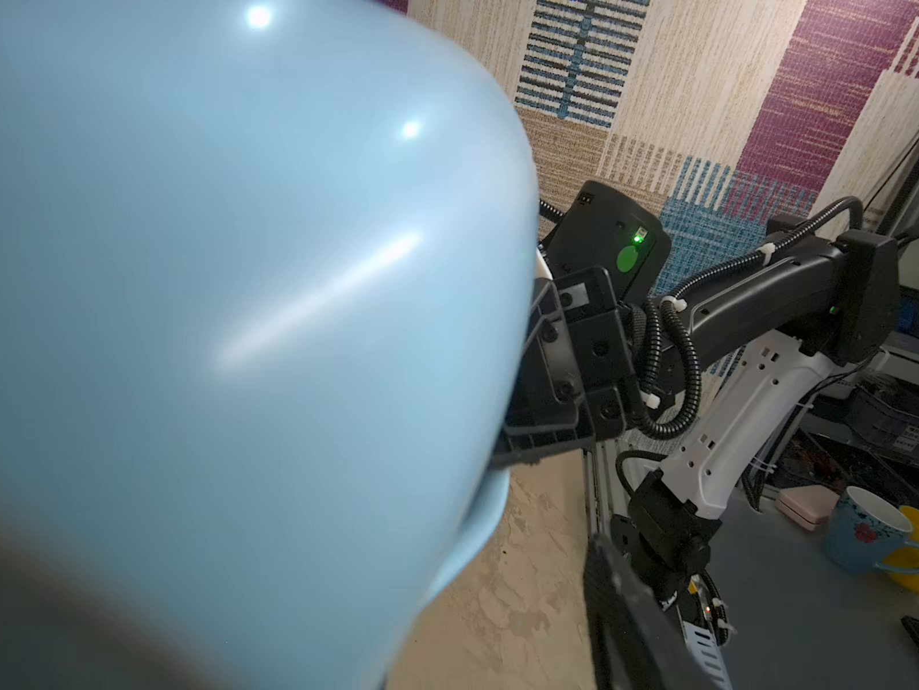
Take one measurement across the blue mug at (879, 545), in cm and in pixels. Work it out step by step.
Real size ≈ 10.2 cm
Opposite edges: (867, 570), (898, 509)
Size in the image = √((898 − 867)² + (570 − 509)²) = 68 px
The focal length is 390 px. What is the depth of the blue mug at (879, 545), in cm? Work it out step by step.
Depth = focal length × real size / size in the image = 390 × 10.2 / 68 = 58.5 cm
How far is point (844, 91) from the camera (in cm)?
55.7
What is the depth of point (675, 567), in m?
0.43
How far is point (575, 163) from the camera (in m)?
0.64
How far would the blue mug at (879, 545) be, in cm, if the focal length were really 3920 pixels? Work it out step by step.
Depth = focal length × real size / size in the image = 3920 × 10.2 / 68 = 588.0 cm
